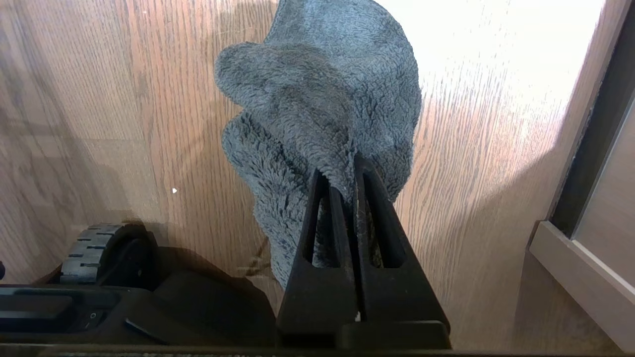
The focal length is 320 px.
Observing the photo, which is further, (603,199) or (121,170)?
(121,170)

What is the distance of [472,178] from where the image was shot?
49.5cm

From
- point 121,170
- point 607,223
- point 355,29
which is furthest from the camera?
point 121,170

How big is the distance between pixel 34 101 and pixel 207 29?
285mm

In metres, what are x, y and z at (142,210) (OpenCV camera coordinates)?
(-0.294, 0.046, 0.536)

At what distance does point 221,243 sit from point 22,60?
1.256 ft

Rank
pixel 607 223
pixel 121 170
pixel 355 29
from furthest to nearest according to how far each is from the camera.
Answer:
pixel 121 170, pixel 607 223, pixel 355 29

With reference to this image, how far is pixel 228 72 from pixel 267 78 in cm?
2.2

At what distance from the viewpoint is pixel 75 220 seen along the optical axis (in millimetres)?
549

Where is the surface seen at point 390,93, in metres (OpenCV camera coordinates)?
(0.034, -0.043, 0.154)

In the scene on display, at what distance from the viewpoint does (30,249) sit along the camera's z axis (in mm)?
577

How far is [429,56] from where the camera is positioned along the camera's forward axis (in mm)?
427

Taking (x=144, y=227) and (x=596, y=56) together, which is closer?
(x=596, y=56)

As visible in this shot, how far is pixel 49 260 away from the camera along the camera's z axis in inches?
23.07

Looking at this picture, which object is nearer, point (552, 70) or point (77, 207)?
point (552, 70)

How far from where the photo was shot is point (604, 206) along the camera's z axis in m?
0.413

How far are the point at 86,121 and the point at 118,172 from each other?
87 mm

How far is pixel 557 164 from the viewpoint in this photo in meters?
0.477

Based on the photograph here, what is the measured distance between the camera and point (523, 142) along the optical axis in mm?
467

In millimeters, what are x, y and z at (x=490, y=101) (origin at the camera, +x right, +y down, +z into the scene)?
(243, -116, 449)

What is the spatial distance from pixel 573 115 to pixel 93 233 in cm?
71.1

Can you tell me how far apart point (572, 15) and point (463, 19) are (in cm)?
13.6

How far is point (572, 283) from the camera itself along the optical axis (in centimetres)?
45.4
